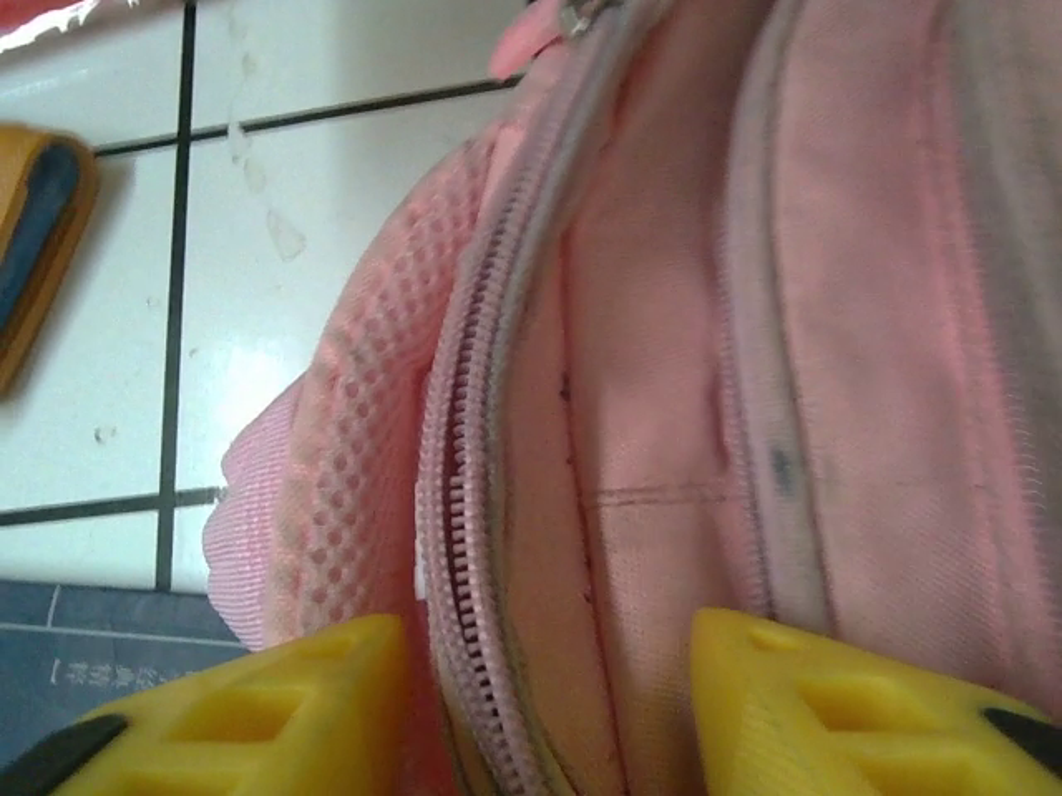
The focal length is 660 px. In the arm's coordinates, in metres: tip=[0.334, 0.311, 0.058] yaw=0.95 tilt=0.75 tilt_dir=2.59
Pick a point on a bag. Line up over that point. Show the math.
Bag: pixel (702, 339)
Going straight down, the gripper lands at: (545, 646)
Offset right in the picture ≈ 0.025 m
Offset up in the picture ≈ 0.044 m
Picture right, in the arm's axes = (cos(yaw), sin(yaw)) = (cos(0.95), sin(0.95)) = (0.582, 0.813)
Picture up, in the arm's axes = (-sin(yaw), cos(yaw)) = (-0.813, 0.582)
Move = offset right * picture right + offset up * picture up = 0.025 * (0.582, 0.813) + 0.044 * (-0.813, 0.582) = (-0.021, 0.046) m
Goal = tip + move = (0.334, 0.311) + (-0.021, 0.046) = (0.313, 0.357) m
Length of the move = sqrt((-0.021)^2 + 0.046^2) = 0.051 m
Lined up already (within 0.02 m)? 0.051 >= 0.02, so no
